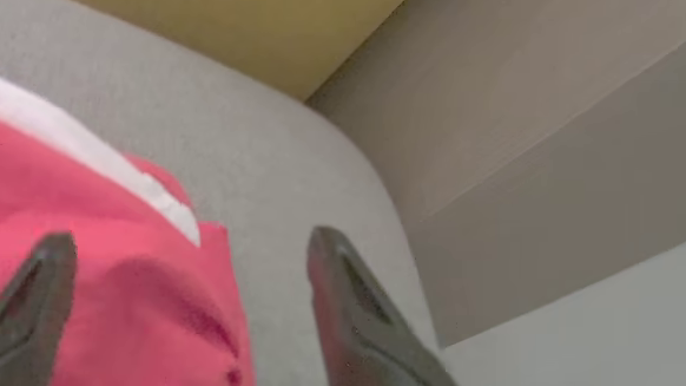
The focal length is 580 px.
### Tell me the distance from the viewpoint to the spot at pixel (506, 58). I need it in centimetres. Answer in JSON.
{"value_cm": 44.9}

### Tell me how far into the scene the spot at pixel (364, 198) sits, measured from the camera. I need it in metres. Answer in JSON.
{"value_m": 0.423}

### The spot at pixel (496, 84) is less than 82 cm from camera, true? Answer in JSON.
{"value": true}

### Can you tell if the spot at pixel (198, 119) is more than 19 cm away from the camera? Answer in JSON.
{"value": true}

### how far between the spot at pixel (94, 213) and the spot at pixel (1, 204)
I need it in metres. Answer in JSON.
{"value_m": 0.026}

